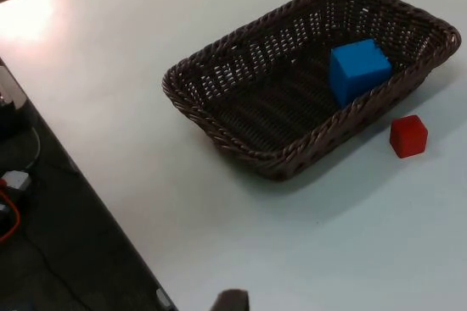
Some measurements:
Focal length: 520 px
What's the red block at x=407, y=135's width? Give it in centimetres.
3.7

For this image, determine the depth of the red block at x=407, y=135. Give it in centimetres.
51.6

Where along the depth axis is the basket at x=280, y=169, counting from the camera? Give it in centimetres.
47.5

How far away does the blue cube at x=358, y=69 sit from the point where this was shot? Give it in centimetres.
53.6

